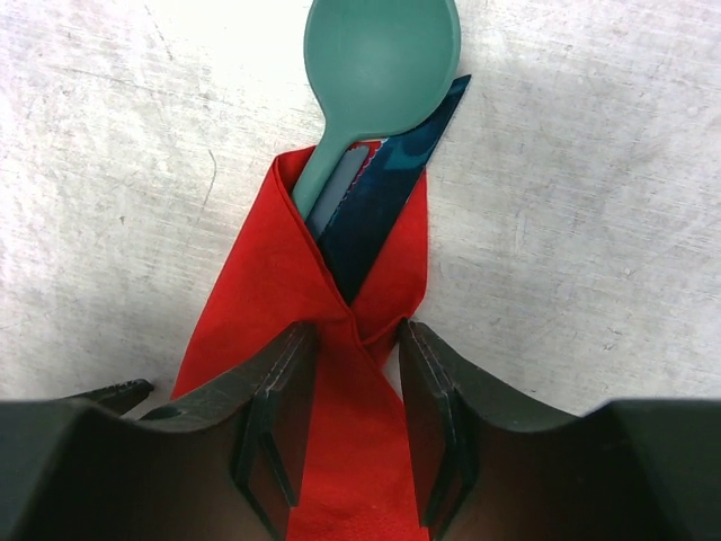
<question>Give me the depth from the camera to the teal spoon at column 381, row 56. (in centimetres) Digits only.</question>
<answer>11.9</answer>
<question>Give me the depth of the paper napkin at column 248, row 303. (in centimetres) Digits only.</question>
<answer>14.9</answer>
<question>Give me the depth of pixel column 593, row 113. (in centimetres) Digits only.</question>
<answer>12.1</answer>
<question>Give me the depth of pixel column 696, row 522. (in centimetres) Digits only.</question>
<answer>2.8</answer>
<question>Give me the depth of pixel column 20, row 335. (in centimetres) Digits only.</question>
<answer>18.2</answer>
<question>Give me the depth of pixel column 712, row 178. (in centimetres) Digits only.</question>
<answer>12.1</answer>
